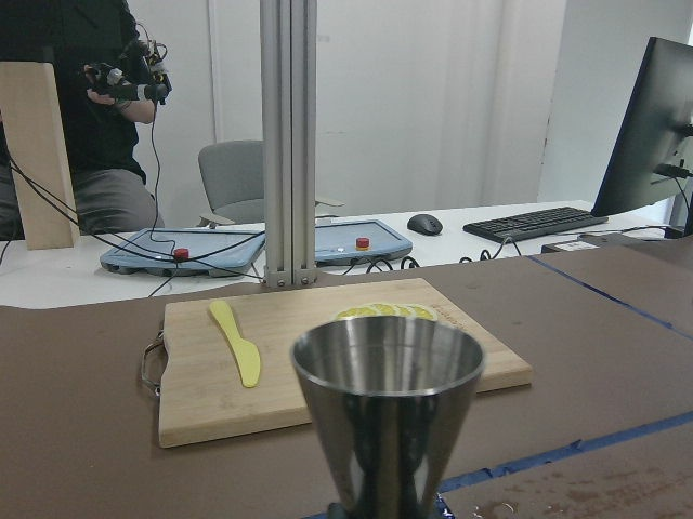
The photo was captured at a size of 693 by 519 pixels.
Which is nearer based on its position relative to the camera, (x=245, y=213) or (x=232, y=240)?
(x=232, y=240)

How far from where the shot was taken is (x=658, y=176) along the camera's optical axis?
103.9cm

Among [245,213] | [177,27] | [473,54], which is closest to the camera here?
[245,213]

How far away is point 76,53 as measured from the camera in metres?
1.08

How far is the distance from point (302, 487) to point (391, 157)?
2.58m

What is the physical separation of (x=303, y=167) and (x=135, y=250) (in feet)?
1.87

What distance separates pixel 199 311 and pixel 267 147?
20.9 centimetres

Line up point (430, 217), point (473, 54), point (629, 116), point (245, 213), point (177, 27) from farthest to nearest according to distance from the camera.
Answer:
1. point (473, 54)
2. point (177, 27)
3. point (245, 213)
4. point (430, 217)
5. point (629, 116)

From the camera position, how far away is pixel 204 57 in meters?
2.30

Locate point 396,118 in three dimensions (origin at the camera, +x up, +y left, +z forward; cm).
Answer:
(78.2, -26.9, 273.3)

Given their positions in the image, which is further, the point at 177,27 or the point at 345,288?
the point at 177,27

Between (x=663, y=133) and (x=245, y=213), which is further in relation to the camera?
(x=245, y=213)

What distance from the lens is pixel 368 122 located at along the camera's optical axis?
2686mm

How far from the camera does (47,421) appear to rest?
0.41 m

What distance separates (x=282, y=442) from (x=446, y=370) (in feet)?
0.93

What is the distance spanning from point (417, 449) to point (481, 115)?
270.2cm

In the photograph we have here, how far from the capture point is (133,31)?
1090 mm

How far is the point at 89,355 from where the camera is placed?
0.51 meters

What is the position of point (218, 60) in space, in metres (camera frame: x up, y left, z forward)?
(0.936, 0.595, 2.323)

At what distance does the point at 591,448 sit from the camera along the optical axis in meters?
0.39

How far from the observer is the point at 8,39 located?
978mm

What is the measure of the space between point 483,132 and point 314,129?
218.7 cm

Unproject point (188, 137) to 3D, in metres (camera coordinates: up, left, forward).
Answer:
(0.592, 0.751, 2.391)
